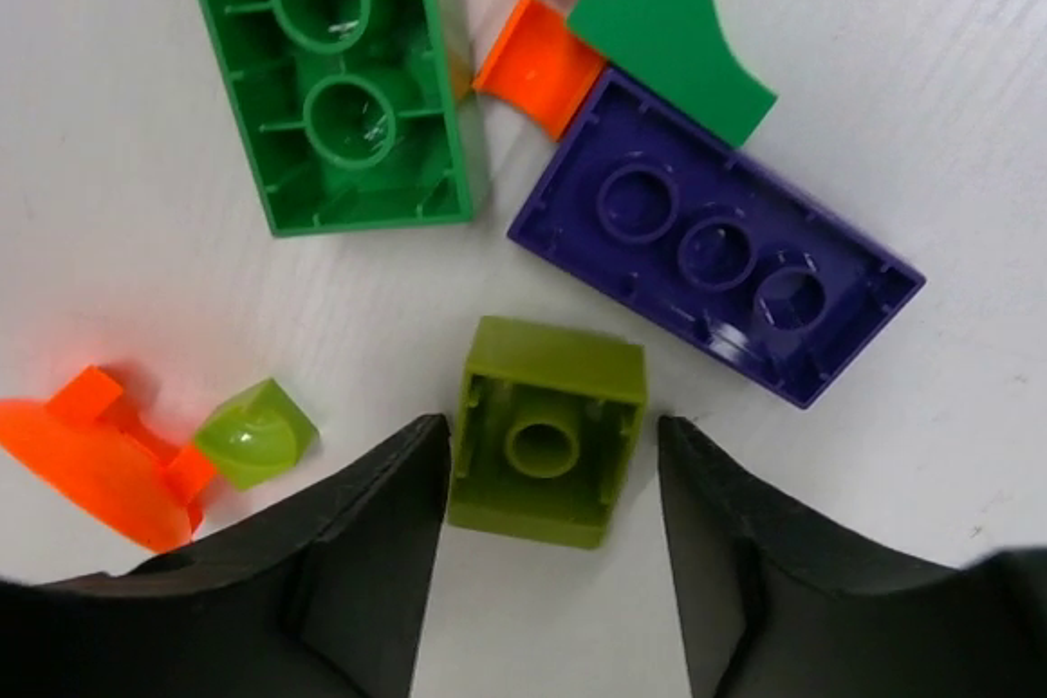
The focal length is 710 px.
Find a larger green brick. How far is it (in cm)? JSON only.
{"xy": [553, 408], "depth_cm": 13.0}
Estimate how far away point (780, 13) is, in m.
0.111
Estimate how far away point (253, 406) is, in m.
0.145
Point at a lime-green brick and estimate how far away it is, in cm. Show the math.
Position in the image: (259, 433)
Endpoints: (219, 469), (295, 402)
Apparent size = √((295 − 219)² + (469 − 402)²) = 101 px
Physical size ≈ 2.0 cm
Depth = focal length × physical size / apparent size = 710 × 2.0 / 101 = 14.1 cm
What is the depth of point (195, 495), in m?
0.149
